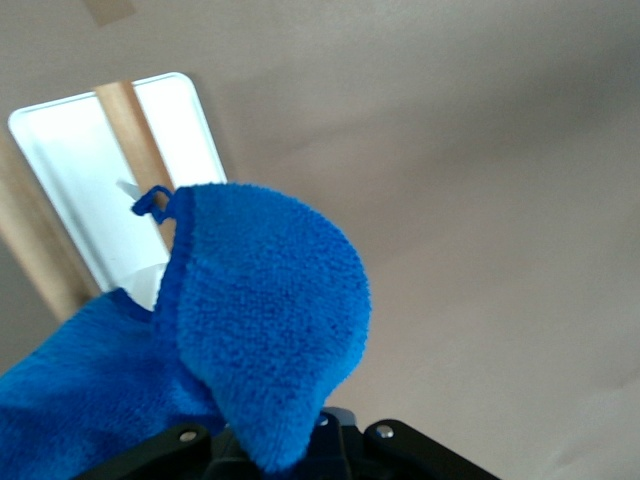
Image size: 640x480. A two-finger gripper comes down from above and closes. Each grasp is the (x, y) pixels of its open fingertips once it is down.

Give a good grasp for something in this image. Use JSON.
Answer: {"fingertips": [[101, 149], [190, 137]]}

